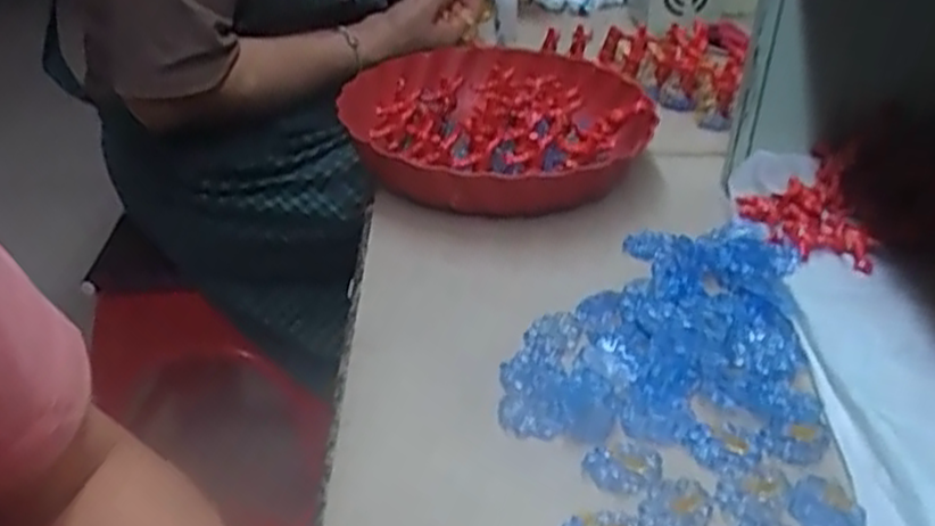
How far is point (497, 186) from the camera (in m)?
0.68
